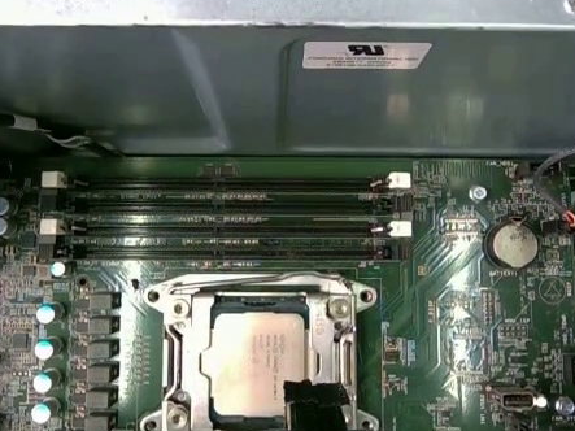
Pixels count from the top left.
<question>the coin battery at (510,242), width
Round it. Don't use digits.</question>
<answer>two centimetres</answer>
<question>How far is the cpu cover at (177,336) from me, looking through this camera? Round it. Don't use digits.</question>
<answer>twenty-two centimetres</answer>
